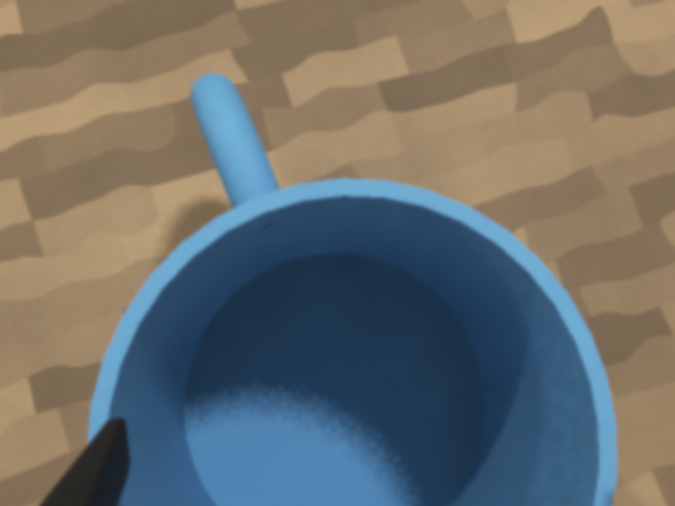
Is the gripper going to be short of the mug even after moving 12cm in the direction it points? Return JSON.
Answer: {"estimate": false}
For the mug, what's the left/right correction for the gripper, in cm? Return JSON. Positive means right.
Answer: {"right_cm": -0.8}
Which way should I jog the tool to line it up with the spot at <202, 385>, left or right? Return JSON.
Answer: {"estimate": "left"}
